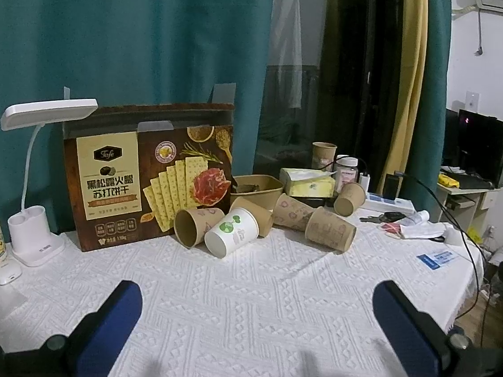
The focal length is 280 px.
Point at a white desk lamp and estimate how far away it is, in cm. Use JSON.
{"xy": [35, 244], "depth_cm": 39.1}
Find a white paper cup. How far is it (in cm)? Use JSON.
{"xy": [238, 228], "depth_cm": 48.6}
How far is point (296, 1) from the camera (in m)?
1.28
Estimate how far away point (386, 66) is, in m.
1.07
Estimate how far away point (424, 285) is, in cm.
42.1
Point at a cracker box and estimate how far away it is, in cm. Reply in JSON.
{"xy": [139, 165], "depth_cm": 45.4}
